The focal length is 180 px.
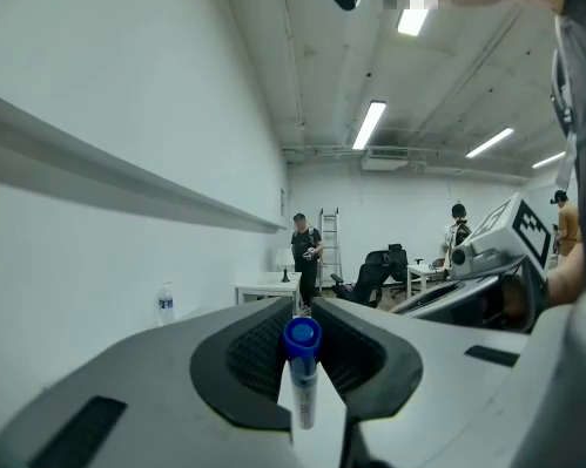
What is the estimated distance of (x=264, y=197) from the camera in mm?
2034

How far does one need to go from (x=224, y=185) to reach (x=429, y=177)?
4650 millimetres

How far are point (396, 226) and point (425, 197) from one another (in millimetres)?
1105

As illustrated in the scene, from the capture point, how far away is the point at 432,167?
121.49 inches

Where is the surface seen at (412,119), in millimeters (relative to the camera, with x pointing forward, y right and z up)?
(2357, 2114, 1973)

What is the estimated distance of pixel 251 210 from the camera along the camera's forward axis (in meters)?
1.620

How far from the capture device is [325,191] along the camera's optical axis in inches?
148.16

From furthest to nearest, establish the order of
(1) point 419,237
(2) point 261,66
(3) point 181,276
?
(1) point 419,237 > (2) point 261,66 > (3) point 181,276

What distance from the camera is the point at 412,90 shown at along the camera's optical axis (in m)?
1.756

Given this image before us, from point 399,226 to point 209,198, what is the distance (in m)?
3.892

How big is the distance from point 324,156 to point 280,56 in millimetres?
2607

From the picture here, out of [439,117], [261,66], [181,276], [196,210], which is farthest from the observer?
[439,117]

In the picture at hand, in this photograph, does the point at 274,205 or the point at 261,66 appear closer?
the point at 261,66

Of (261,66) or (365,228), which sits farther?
(365,228)

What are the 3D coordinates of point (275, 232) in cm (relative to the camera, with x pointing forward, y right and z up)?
(331.1, -33.0, 1.9)

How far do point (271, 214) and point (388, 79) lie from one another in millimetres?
2456

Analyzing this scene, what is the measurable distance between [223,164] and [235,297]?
119.7cm

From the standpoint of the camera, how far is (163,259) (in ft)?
2.548

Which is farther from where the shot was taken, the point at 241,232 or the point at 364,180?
the point at 364,180

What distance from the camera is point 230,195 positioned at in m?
1.171

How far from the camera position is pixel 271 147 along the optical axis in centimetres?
235.6

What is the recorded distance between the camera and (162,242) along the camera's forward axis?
2.513 feet

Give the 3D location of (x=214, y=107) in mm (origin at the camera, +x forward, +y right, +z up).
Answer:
(854, -479, 749)
